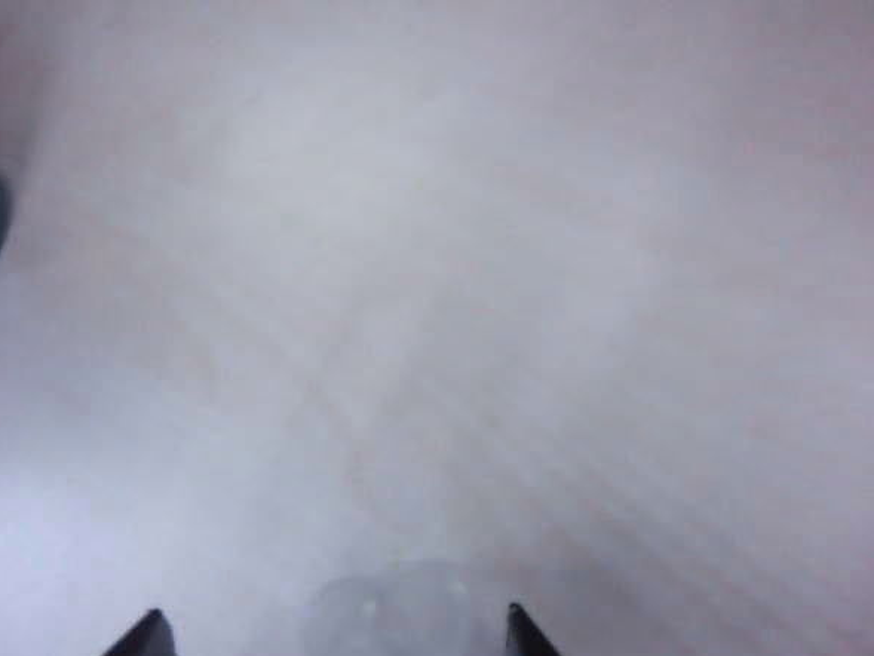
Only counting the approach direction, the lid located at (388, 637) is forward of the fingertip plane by 2.5 centimeters.
